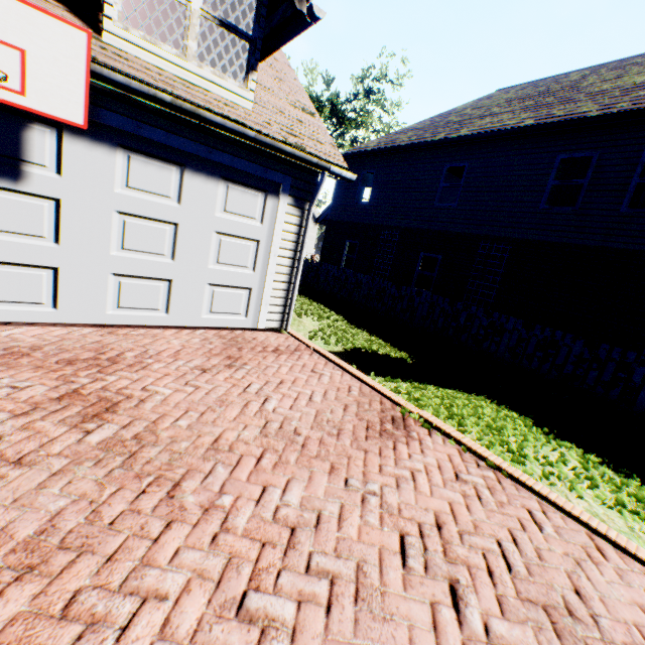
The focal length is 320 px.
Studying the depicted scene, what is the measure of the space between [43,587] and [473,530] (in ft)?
9.86

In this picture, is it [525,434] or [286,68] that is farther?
[286,68]

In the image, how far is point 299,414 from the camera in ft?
13.0

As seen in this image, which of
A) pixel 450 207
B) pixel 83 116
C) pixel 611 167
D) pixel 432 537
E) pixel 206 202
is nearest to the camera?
pixel 432 537

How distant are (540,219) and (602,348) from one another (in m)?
5.37

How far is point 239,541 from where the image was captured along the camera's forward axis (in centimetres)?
221

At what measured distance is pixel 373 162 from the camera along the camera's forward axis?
16.1 m

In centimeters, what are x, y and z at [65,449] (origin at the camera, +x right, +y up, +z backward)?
(-210, -104, -263)

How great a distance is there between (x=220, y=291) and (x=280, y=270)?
1.28 meters

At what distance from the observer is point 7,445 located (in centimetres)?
254

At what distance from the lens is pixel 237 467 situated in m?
2.88

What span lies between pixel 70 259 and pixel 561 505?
6.78 metres

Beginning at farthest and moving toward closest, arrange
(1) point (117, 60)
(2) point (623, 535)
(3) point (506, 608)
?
(1) point (117, 60)
(2) point (623, 535)
(3) point (506, 608)

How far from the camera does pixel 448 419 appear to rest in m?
4.62

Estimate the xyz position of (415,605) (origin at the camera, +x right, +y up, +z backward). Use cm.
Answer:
(60, -181, -206)

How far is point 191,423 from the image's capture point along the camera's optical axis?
332 cm

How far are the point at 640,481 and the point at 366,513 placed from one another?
401 cm

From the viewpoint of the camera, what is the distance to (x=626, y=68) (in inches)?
455

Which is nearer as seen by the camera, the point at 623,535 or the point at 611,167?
the point at 623,535

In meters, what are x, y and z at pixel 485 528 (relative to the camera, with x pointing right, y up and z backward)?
(1.43, -1.81, -2.84)

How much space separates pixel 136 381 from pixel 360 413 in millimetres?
2821

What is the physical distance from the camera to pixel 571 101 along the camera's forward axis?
1073 cm

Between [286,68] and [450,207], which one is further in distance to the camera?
[450,207]
